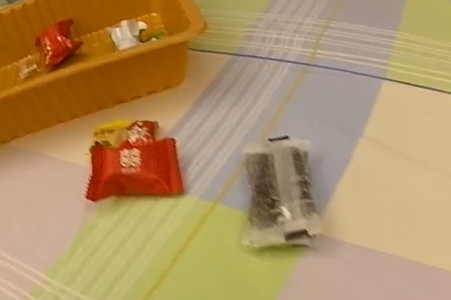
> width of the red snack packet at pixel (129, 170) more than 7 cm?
Nope.
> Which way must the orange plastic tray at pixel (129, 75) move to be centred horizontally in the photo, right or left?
Right.
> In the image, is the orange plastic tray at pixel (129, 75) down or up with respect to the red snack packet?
Up.
